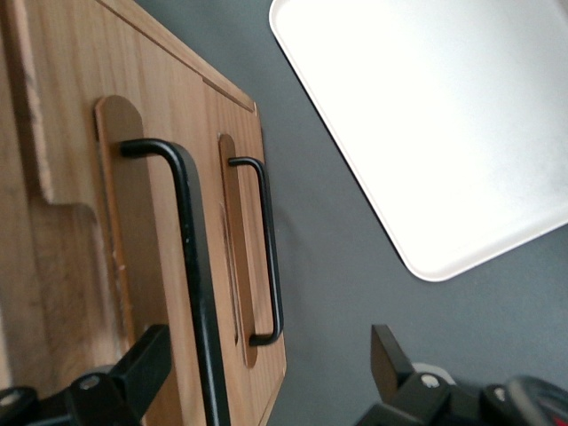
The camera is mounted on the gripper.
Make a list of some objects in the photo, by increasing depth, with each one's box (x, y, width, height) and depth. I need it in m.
- wooden cabinet: [0, 0, 286, 425], 0.126 m
- white tray: [270, 0, 298, 281], 0.379 m

